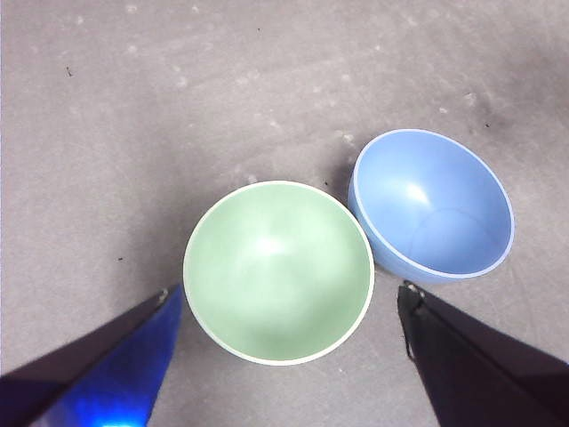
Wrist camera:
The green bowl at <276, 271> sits 15.7 inches from the camera.
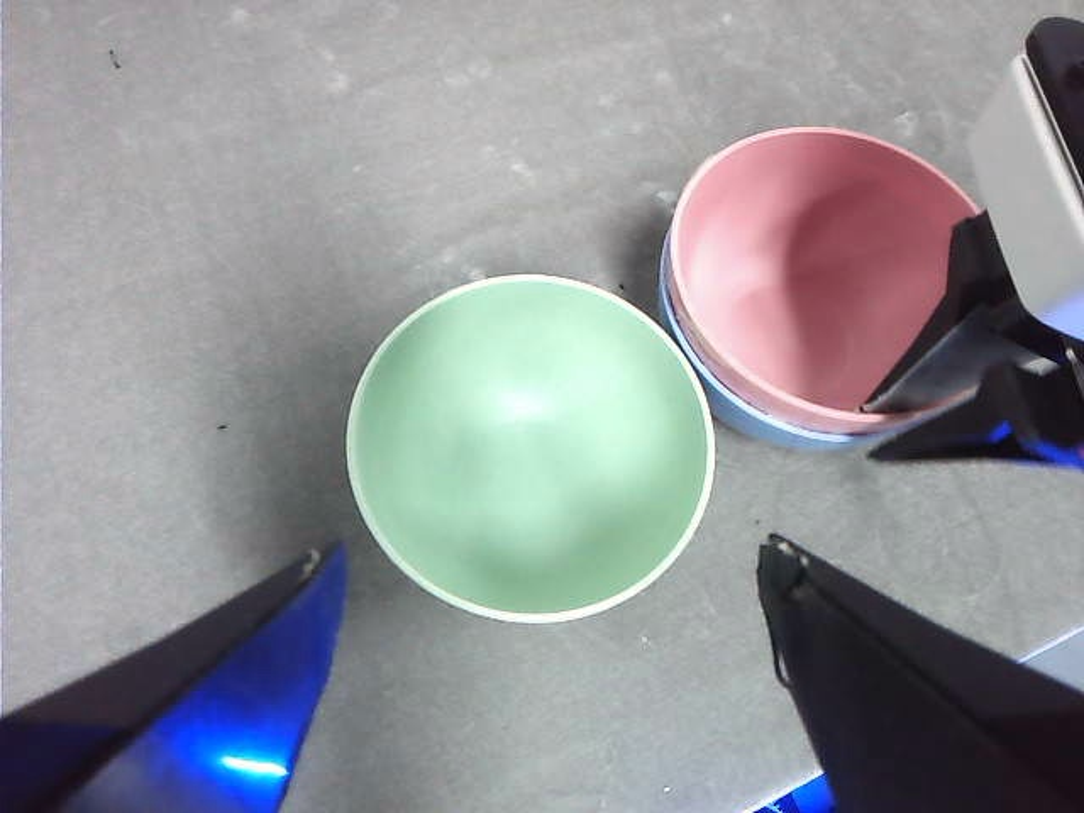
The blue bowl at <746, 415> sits 13.5 inches from the camera.
